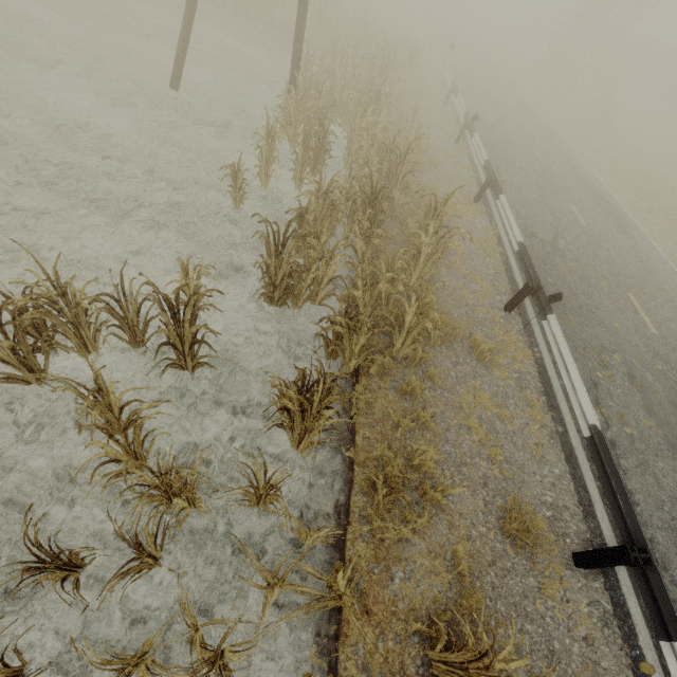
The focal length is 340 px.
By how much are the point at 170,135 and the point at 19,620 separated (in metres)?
10.5

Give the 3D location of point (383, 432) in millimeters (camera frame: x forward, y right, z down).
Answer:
(5250, 697, 1452)

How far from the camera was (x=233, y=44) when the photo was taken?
1535cm

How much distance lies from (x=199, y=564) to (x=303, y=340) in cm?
362

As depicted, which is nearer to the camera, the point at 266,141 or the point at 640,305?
the point at 266,141

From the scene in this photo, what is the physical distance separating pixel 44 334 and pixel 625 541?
7857 mm

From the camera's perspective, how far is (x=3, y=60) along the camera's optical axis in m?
9.49

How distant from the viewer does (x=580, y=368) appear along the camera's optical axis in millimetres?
7078

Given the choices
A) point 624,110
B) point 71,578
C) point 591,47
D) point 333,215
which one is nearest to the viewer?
point 71,578

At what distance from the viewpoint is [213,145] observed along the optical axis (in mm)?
9680

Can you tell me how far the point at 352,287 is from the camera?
24.4ft

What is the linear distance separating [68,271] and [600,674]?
9.53 meters

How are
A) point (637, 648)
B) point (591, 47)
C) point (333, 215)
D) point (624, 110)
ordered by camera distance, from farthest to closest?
1. point (624, 110)
2. point (591, 47)
3. point (333, 215)
4. point (637, 648)

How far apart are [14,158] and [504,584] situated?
11.9 meters

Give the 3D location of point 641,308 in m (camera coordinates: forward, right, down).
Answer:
(9.26, 8.29, -0.82)

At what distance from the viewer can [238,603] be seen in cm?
384

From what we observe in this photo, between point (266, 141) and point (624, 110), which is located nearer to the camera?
point (266, 141)

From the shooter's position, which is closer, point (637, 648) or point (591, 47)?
point (637, 648)

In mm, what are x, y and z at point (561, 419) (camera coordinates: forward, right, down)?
(6164, 4055, 1474)

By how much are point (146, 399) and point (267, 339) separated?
6.88 feet

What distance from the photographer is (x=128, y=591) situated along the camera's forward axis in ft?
12.0

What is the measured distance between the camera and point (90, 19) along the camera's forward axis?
12805 millimetres

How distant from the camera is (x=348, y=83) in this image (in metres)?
12.9
